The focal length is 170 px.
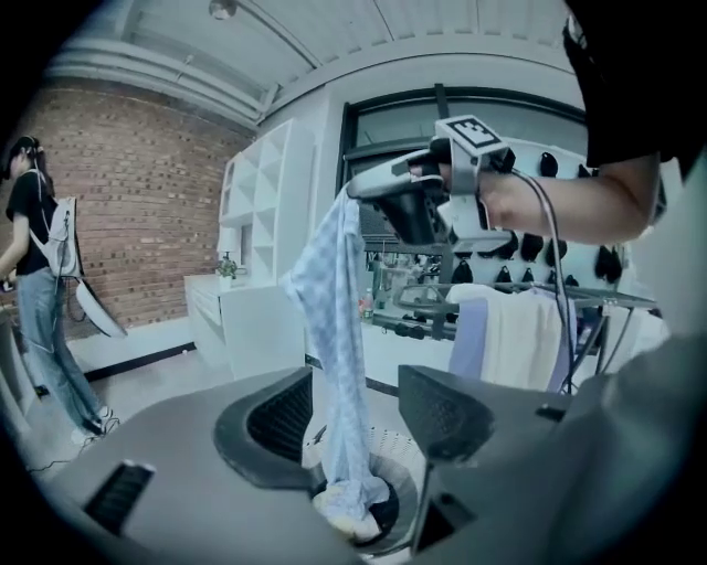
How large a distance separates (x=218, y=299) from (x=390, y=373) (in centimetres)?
111.6

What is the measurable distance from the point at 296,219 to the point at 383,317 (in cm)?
107.3

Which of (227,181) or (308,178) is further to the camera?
(227,181)

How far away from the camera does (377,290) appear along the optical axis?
1567mm

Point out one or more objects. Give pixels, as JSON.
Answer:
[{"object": "garment", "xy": [337, 332]}, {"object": "basket", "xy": [389, 444]}]

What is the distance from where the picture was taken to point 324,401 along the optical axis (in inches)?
38.61

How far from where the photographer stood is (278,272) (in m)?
0.971

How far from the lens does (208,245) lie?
1311 mm

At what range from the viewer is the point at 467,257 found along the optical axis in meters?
1.070

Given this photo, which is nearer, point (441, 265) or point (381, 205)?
point (381, 205)

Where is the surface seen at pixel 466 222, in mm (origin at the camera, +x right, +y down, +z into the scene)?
(108, -61, 143)

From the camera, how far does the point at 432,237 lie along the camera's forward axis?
199mm

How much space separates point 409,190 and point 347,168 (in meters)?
1.494

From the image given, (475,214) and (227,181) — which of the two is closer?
(475,214)

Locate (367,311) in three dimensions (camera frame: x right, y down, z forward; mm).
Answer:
(73, 221, 1295)

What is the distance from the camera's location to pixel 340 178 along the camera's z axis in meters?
1.320

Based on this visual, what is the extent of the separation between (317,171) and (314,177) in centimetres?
5.1

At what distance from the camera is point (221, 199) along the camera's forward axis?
1.246 m
